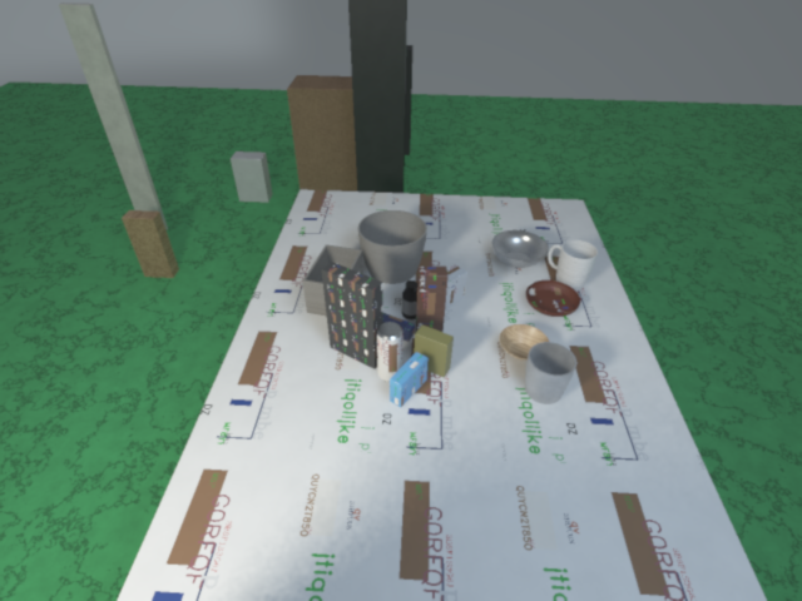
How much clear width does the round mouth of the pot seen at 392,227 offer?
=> 17.3 cm
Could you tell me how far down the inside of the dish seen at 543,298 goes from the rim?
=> 2.2 cm
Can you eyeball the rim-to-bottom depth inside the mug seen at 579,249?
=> 10.4 cm
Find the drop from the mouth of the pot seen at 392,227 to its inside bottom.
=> 13.4 cm
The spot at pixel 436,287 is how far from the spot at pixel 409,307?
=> 13.8 cm
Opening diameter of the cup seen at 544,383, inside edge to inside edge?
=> 8.8 cm
